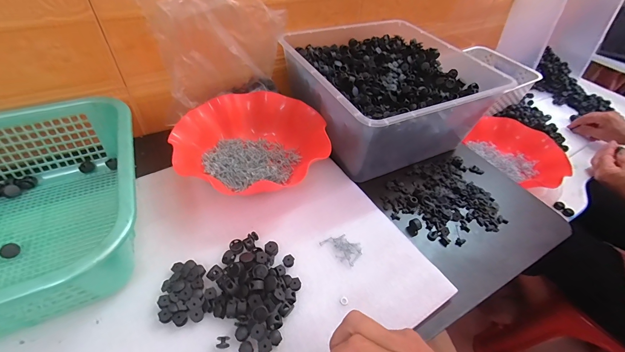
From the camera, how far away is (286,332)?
1.019ft

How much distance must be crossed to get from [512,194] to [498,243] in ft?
0.381

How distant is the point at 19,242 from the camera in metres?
0.350

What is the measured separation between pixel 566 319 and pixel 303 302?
0.819 meters

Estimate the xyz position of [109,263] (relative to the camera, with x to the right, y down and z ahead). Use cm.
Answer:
(-20.5, 8.8, 29.3)

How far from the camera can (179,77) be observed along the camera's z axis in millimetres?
463

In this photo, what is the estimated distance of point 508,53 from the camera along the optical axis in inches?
34.46

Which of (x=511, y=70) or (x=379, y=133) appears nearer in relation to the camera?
(x=379, y=133)

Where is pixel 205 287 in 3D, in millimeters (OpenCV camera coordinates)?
(-121, 125, 327)

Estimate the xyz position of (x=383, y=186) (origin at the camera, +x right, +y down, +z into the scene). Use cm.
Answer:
(11.6, 1.6, 47.4)

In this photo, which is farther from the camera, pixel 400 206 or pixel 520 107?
pixel 520 107

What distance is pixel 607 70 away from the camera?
110.3cm

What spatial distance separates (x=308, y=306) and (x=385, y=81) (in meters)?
0.398

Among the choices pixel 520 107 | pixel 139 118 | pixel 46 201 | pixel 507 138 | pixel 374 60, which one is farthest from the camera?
pixel 520 107

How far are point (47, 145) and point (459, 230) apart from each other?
2.001 ft

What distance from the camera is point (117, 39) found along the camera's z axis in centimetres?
41.7

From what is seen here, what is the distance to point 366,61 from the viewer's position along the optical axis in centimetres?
57.2

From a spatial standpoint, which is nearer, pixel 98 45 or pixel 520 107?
pixel 98 45

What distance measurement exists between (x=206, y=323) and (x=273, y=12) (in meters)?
0.430

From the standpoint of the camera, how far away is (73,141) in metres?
0.428

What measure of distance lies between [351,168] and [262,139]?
0.548ft

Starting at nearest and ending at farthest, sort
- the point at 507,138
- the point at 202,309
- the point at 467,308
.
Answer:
the point at 202,309
the point at 467,308
the point at 507,138

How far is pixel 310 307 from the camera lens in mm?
330
